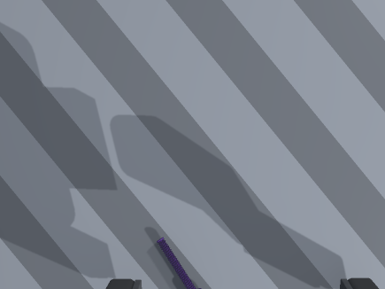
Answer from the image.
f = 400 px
Q: Guess how far the bolt at [182, 275] is from the lens. Report lengths in cm. No need to be exact. Number only.
A: 13
Q: What distance separates point [374, 129] from the camera? Report lengths in cm. No need to be exact. Number only.
A: 13
Q: I'd like the distance from the camera to point [338, 19]. Report lengths in cm. No need to be exact. Number only.
A: 13
Q: how far away is point [349, 72] from the camera in this shot
Report lengths in cm. No need to be exact. Number only.
A: 13
Q: I'd like to know the distance between point [349, 72] and point [374, 129]. Report lengths in cm. No need to be exact. Number only.
A: 2
Q: Give me the depth of point [253, 230]. Report lengths in cm. No need to be exact. Number only.
A: 14
Q: How far off is point [374, 174] from whoever took this picture? Report lengths in cm. No need to be exact. Number only.
A: 13
